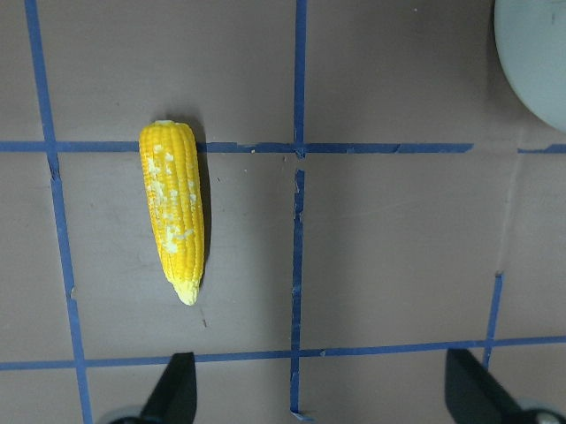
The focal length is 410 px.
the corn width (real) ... 0.048 m.
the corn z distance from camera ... 0.373 m.
